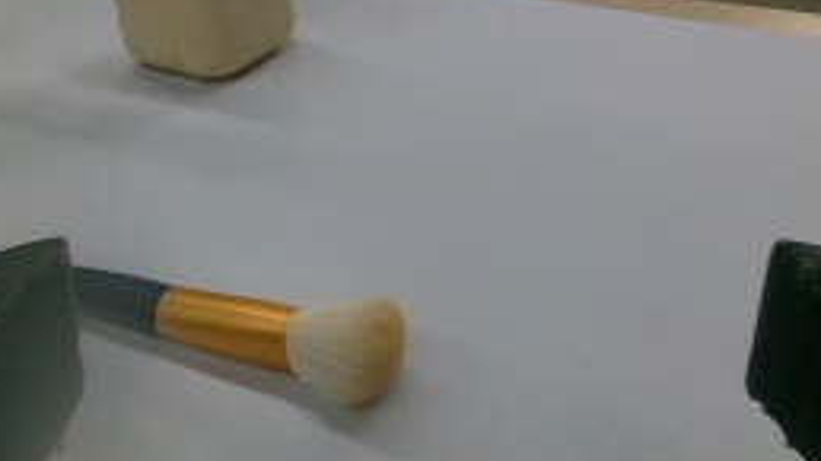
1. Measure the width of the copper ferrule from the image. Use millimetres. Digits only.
18
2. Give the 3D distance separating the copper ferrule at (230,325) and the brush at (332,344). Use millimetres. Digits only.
36
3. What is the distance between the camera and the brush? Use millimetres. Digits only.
185
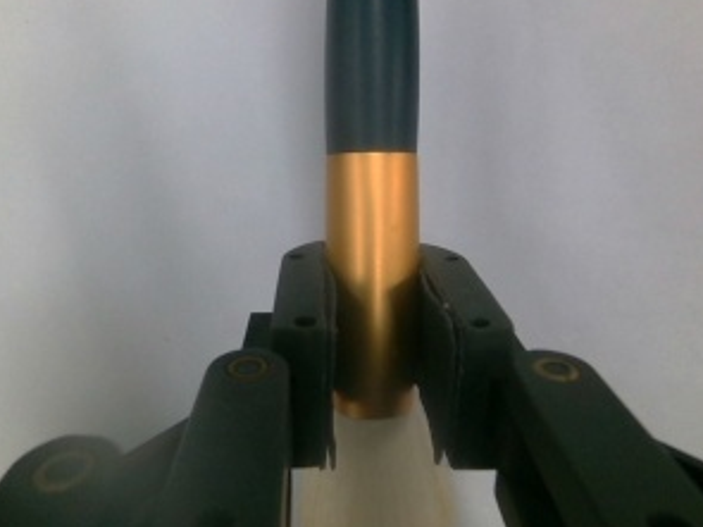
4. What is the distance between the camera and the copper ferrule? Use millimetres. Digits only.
75
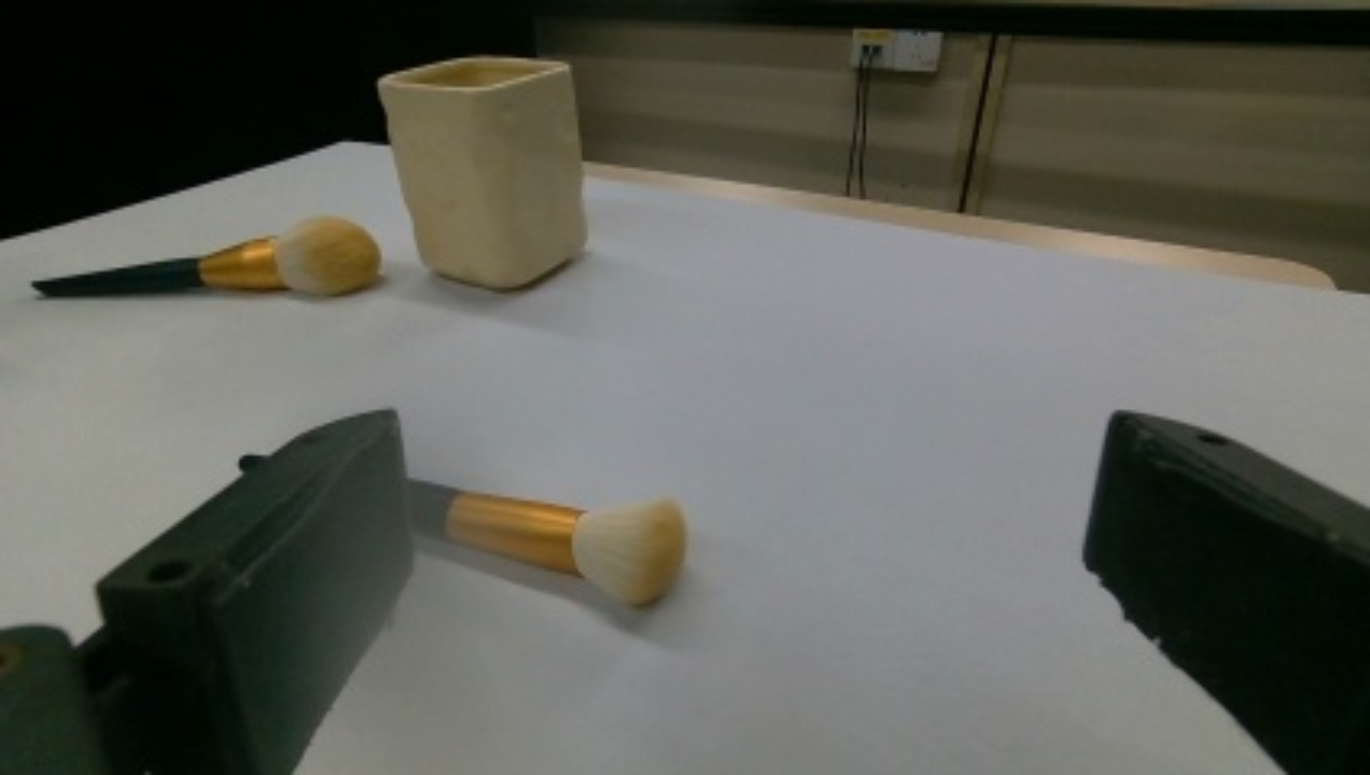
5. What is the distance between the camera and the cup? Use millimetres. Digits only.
335
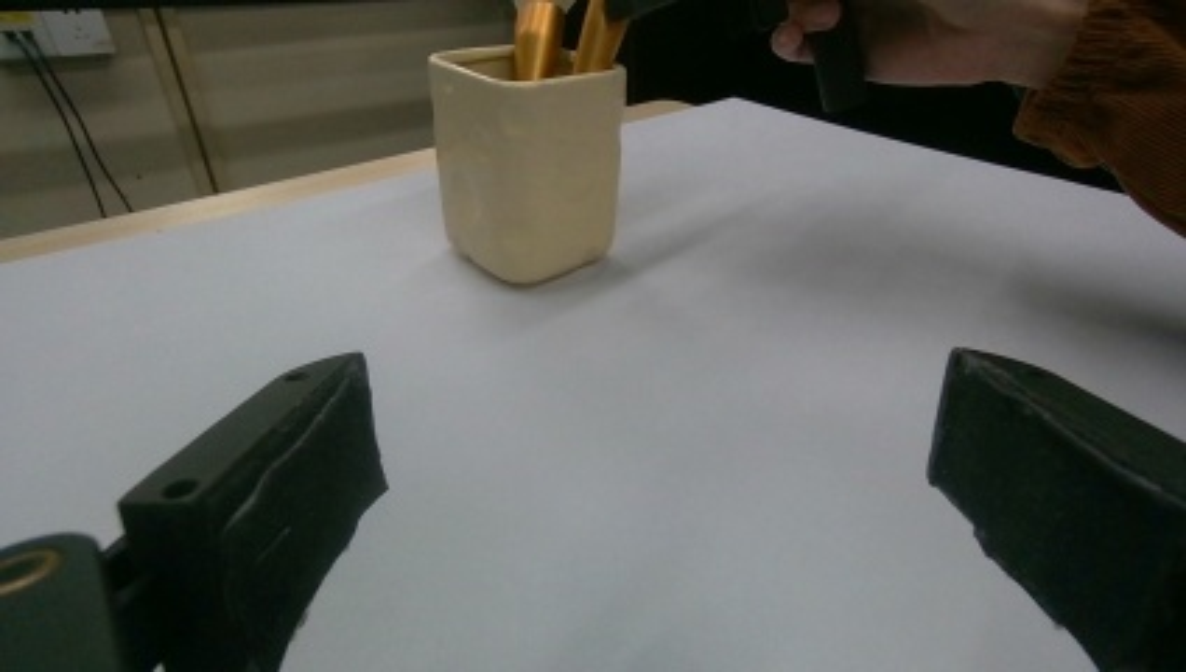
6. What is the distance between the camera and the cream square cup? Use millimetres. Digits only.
281
